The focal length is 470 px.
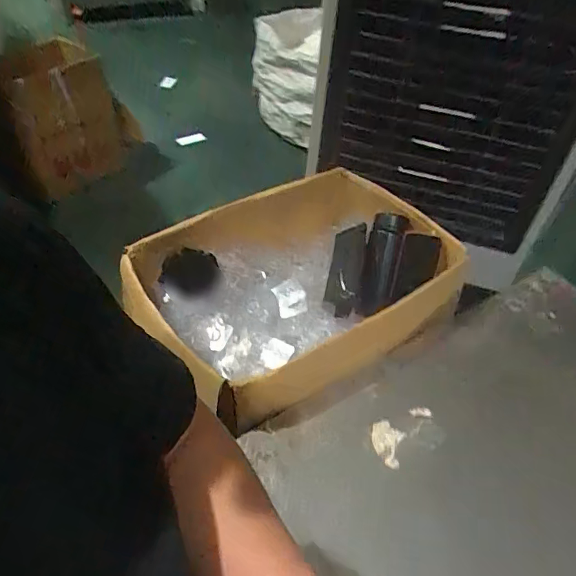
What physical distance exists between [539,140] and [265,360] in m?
0.839

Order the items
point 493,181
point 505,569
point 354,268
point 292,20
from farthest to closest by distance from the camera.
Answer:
1. point 292,20
2. point 493,181
3. point 354,268
4. point 505,569

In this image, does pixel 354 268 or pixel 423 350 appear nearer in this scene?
pixel 423 350

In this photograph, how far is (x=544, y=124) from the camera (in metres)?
1.089

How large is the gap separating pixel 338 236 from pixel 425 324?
289mm

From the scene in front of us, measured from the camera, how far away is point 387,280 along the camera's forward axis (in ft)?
3.392

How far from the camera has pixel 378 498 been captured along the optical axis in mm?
660

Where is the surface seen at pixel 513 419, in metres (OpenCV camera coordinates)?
(0.514, 0.300, 1.085)

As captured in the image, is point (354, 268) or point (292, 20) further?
point (292, 20)

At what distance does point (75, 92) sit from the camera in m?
2.539

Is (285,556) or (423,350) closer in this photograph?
(285,556)

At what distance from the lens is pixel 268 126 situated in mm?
2443

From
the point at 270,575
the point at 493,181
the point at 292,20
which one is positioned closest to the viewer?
the point at 270,575

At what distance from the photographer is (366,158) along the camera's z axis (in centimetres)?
121.5

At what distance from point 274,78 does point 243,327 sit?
65.87 inches

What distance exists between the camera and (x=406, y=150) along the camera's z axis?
1106 mm

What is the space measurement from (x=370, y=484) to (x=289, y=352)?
0.990 ft

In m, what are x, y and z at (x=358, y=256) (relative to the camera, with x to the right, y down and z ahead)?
(0.155, -0.071, 1.050)

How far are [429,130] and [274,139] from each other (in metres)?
1.586

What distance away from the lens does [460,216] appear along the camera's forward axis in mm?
1321

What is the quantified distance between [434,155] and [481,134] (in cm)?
11.0

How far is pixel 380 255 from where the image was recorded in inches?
40.19

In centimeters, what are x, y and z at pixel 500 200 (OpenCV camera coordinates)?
(55.4, -22.8, 123.7)
